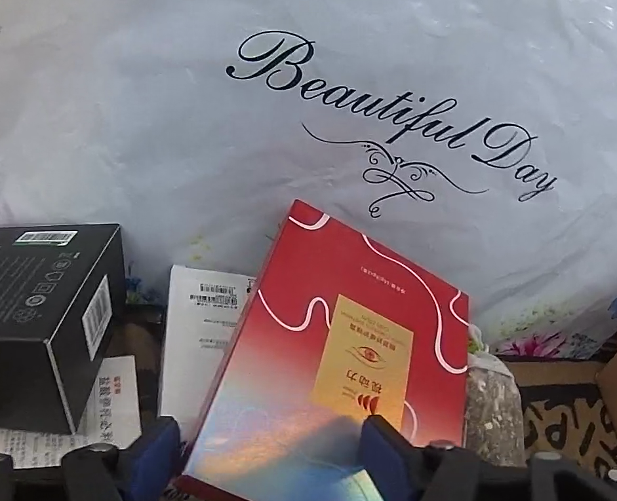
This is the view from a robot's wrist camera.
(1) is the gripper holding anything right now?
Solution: Nothing clearly gripped; jaws are by the red box
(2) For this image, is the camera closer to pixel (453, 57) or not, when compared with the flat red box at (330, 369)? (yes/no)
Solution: No
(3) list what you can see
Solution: A red box with a gold label, a black box, a white box, a printed white paper or pack, a clear bag with greyish-brown contents, a big pale plastic bag and patterned fabric.
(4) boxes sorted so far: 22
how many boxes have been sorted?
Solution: 22 boxes
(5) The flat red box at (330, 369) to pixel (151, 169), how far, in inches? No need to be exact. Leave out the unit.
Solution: 5
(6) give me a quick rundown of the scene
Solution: A few packages sit in front of a large pale plastic bag with fancy black lettering. A shiny red box with a gold label leans in the middle, with a black box on the left and a white box between them. A clear bag of something greyish-brown is on the right, and the gripper's dark jaws show along the bottom edge.
